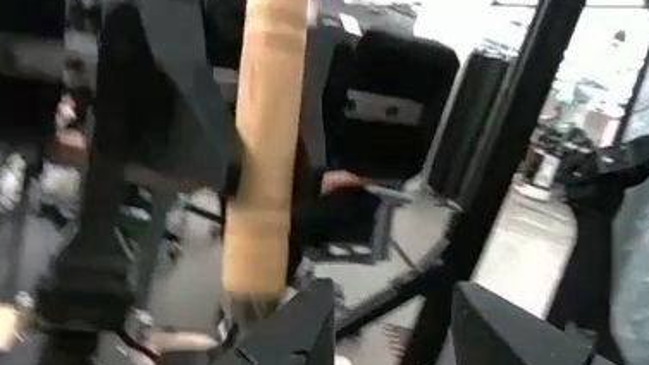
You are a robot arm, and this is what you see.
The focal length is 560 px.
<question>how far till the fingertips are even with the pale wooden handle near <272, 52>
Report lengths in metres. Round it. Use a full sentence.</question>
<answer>Only counting the approach direction, the pale wooden handle near <272, 52> is forward of the fingertip plane by 0.06 m.</answer>
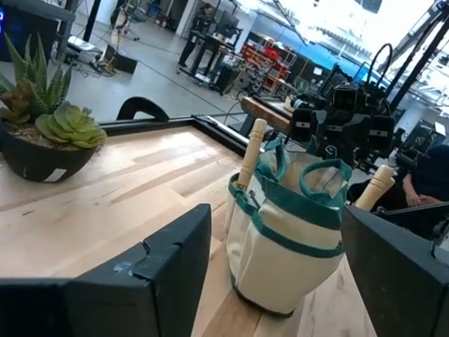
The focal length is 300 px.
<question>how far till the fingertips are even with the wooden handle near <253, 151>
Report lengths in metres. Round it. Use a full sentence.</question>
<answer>Only counting the approach direction, the wooden handle near <253, 151> is forward of the fingertip plane by 0.28 m.</answer>
